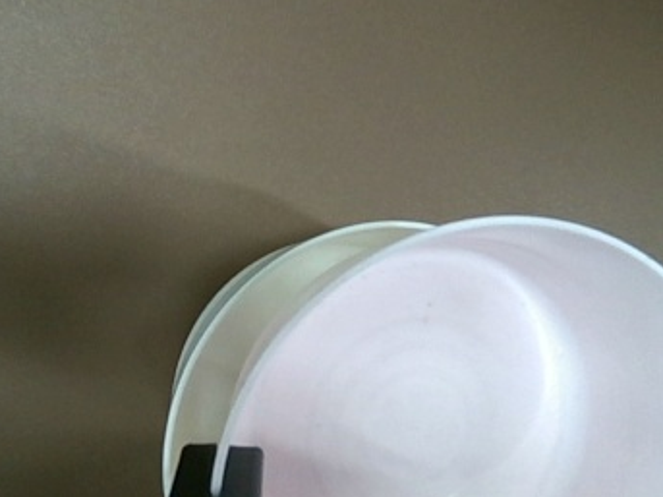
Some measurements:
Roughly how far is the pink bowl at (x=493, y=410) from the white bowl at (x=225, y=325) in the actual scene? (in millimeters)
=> 76
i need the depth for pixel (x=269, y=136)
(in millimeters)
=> 235
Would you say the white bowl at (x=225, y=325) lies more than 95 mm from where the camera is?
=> yes
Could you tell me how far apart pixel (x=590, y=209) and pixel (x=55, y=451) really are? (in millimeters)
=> 209
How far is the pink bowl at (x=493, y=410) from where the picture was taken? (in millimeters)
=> 200
